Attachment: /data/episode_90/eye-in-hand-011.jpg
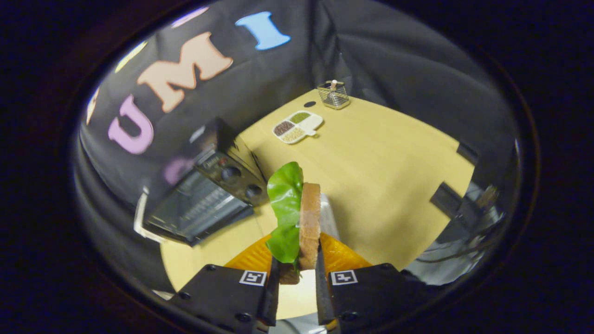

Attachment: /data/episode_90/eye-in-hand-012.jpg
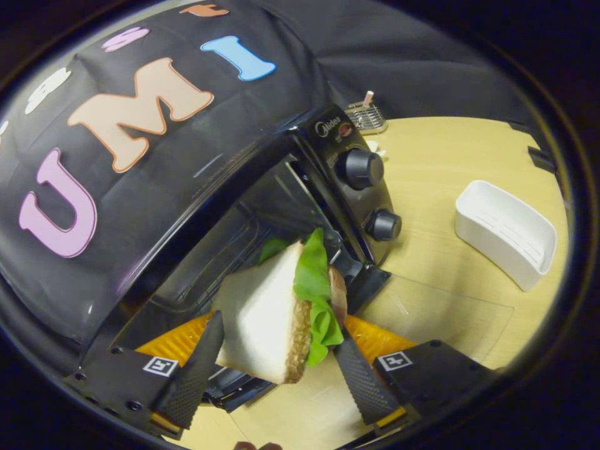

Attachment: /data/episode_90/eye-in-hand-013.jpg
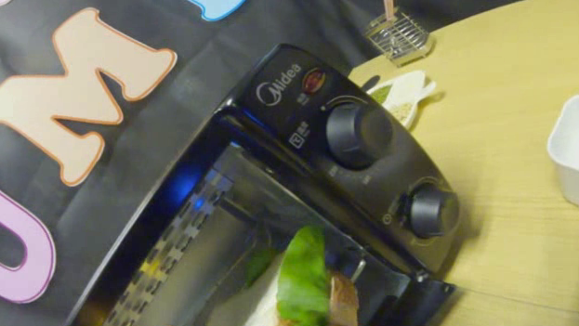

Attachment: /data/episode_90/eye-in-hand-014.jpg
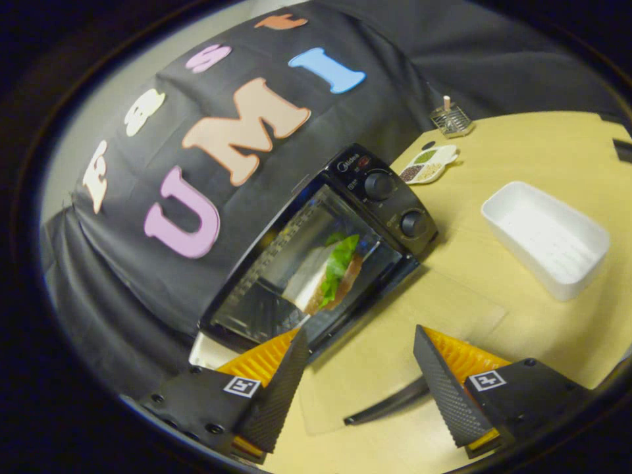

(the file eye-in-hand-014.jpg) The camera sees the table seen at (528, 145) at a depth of 20.6 centimetres.
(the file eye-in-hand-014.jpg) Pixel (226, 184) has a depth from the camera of 64.9 centimetres.
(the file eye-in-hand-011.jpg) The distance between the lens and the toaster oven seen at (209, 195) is 37.7 centimetres.
